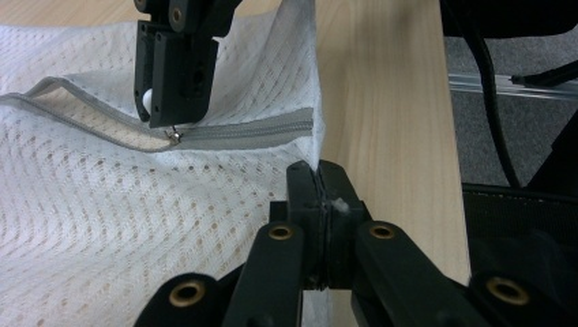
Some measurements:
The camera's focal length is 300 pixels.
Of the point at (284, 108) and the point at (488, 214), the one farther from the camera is the point at (488, 214).
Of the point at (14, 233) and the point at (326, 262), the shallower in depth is the point at (326, 262).
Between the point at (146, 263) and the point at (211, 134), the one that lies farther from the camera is the point at (211, 134).
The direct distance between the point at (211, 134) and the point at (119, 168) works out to 4.4 cm.
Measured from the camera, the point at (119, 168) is 13.2 cm away.
